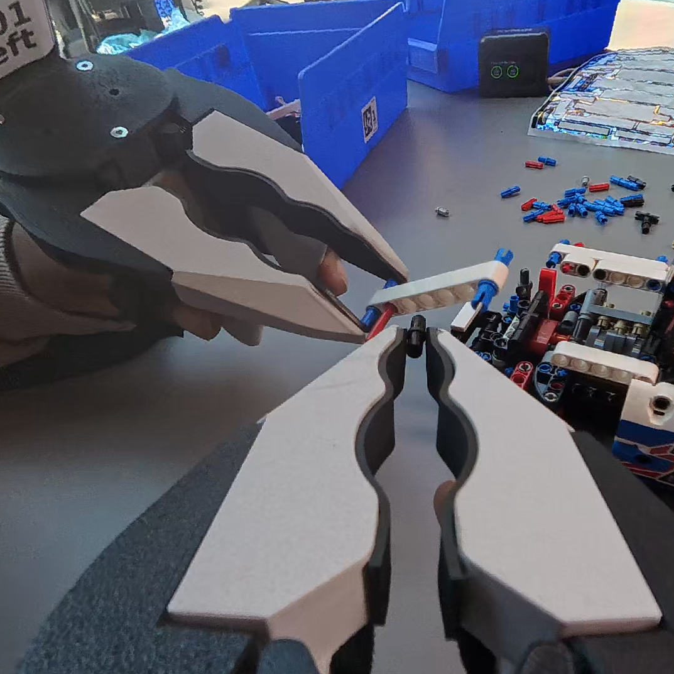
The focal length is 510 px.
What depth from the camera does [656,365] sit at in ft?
0.568

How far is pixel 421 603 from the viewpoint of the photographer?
172 mm

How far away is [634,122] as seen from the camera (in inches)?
17.07

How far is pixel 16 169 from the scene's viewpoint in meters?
0.196

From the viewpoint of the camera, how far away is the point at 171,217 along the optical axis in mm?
189

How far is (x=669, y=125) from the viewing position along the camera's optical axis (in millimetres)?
417

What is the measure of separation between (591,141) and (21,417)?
0.481 meters

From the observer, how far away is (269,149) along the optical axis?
0.678 ft

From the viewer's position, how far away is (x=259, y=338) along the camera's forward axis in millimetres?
218

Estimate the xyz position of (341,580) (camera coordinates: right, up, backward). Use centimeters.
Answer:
(0.1, -3.3, -6.6)

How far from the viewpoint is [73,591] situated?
0.071 meters

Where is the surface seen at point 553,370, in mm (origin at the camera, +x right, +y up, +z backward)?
(97, -15, -209)

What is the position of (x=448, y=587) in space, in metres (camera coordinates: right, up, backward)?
(0.018, -0.039, -0.073)

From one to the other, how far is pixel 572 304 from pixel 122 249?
0.196 m
